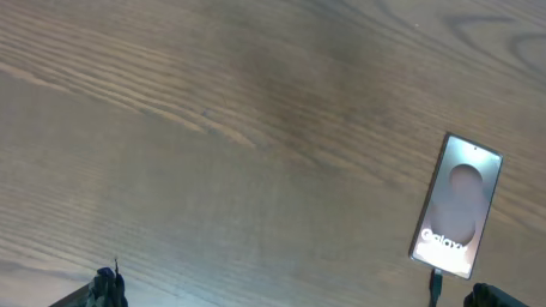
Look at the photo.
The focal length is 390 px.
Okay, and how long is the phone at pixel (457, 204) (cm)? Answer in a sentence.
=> End to end, the phone at pixel (457, 204) spans about 16.1 cm.
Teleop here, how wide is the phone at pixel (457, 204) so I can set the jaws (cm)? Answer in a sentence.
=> The width of the phone at pixel (457, 204) is 7.8 cm.
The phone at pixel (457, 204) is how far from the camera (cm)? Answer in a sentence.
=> Along the camera's viewing axis, the phone at pixel (457, 204) is 47.0 cm out.
